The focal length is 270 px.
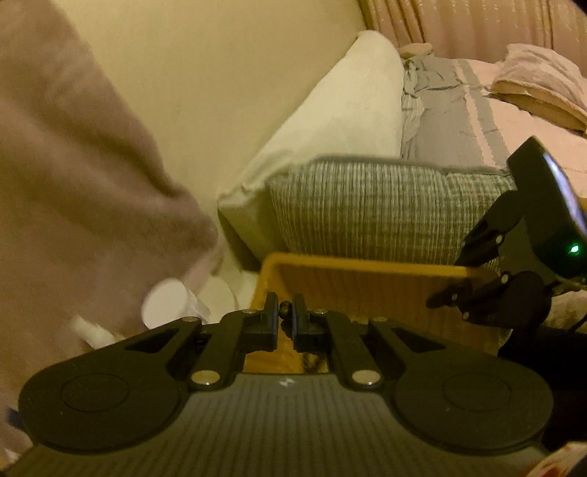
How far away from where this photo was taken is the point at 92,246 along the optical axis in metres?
0.21

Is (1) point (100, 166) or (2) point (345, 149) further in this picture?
(2) point (345, 149)

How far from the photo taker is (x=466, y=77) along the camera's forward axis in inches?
36.61

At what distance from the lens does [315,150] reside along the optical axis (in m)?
0.40

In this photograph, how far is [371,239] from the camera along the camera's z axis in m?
0.32

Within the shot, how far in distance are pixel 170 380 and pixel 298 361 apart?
279 mm

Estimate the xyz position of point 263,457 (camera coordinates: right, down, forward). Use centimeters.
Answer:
(-0.4, 3.9, 3.6)

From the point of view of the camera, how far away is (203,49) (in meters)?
0.36

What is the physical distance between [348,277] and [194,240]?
19.1cm

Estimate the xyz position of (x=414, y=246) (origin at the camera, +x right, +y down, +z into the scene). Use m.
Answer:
(0.152, 0.016, 0.301)

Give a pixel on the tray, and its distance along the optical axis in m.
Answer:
[367, 286], 0.288 m

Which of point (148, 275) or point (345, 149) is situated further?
point (345, 149)

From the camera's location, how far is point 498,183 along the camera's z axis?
263 millimetres

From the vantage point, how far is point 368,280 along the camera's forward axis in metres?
0.28

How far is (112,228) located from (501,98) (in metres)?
1.25

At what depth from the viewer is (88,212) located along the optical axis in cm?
20.4

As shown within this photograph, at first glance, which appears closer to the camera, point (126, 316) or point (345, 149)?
point (126, 316)

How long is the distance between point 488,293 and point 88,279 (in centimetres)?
35.8
